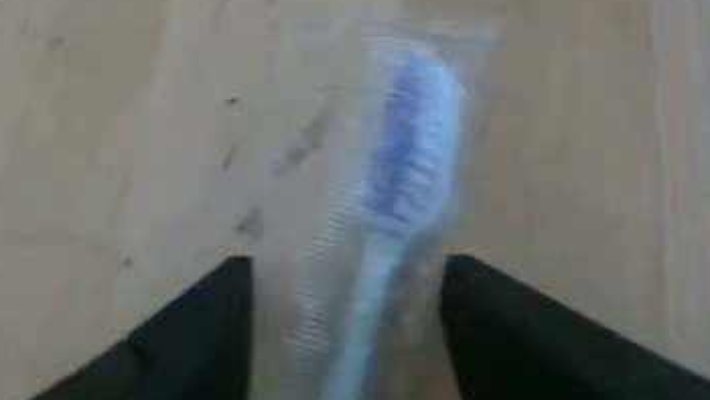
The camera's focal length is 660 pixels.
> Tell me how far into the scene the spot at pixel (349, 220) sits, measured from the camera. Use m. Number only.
0.111
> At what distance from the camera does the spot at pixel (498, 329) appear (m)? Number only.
0.088
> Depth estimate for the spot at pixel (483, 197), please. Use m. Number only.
0.112
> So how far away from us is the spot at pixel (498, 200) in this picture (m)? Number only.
0.112
